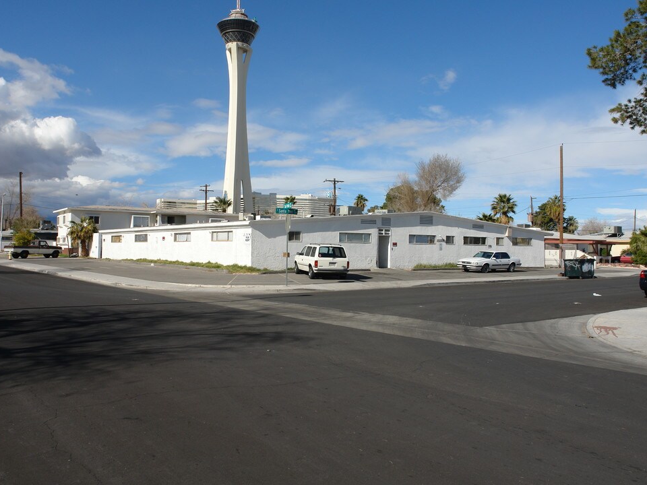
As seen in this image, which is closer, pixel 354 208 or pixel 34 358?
pixel 34 358

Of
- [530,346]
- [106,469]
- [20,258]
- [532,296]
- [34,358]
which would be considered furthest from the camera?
[20,258]

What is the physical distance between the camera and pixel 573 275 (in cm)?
3341

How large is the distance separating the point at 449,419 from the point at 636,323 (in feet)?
34.1

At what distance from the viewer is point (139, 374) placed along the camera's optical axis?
280 inches

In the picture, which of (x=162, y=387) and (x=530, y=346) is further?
(x=530, y=346)

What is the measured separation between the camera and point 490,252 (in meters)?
36.3

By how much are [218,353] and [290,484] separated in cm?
491

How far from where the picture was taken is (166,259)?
3812cm

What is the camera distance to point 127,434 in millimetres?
4910

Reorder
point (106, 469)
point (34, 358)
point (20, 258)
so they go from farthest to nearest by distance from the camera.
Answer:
point (20, 258), point (34, 358), point (106, 469)

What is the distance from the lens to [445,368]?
805 centimetres

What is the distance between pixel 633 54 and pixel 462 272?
24.0 m

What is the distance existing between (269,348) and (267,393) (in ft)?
9.05

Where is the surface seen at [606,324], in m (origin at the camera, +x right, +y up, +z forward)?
(7.33, -2.12, 13.48)

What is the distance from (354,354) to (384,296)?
11.2 meters

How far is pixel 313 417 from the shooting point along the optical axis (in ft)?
18.1

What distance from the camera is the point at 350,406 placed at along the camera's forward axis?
5948 millimetres

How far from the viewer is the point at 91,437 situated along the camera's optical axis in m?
4.80

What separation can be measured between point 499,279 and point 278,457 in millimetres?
27875

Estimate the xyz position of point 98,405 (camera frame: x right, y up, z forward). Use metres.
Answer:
(-2.52, -1.83, 5.72)

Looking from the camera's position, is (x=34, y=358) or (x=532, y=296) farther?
(x=532, y=296)

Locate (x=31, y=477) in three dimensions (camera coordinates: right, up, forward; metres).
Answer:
(-2.28, -1.84, 3.97)
